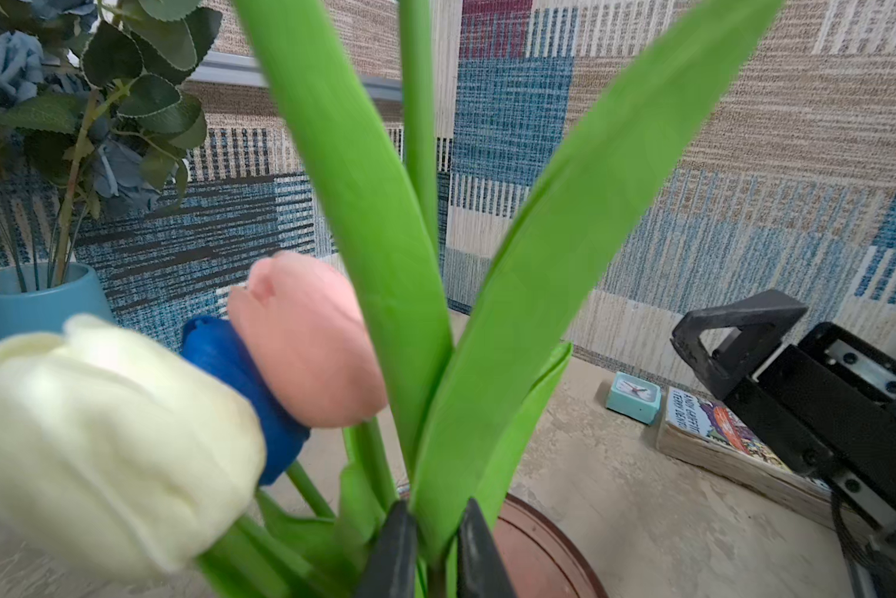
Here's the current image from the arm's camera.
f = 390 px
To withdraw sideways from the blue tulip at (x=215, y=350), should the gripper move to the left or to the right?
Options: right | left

right

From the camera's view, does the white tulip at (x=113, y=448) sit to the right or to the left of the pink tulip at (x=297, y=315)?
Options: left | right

left

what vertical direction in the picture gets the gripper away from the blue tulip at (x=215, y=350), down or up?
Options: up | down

down

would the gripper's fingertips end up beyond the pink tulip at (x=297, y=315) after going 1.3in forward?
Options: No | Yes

Yes

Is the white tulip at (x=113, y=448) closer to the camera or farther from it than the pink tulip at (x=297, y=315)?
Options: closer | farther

closer

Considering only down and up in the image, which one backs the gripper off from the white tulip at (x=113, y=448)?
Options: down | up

down

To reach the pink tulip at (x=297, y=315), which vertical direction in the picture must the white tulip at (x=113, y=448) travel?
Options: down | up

up

